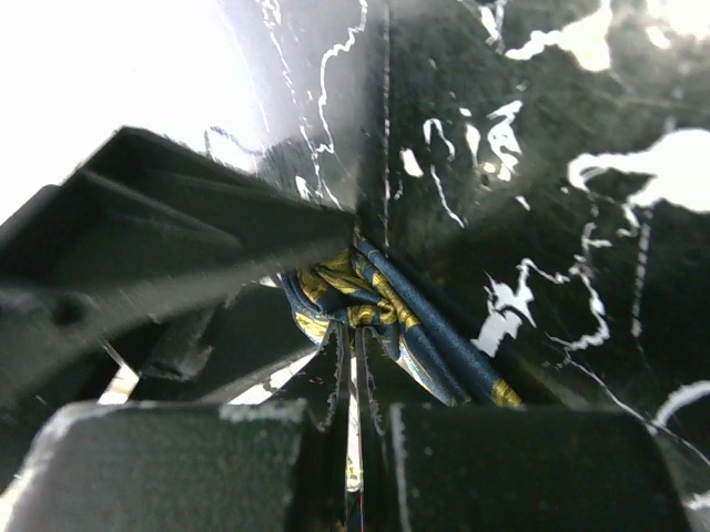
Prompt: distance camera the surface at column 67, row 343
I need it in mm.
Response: The camera is 105 mm from the surface at column 67, row 343.

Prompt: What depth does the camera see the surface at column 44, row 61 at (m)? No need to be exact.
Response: Roughly 0.57 m from the viewpoint.

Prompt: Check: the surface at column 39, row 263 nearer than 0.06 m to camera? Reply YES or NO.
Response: NO

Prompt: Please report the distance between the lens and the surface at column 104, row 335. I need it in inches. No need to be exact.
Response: Estimated at 4 in.

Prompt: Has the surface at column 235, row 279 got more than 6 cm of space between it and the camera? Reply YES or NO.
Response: YES

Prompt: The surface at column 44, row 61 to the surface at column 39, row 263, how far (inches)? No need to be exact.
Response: ~25 in

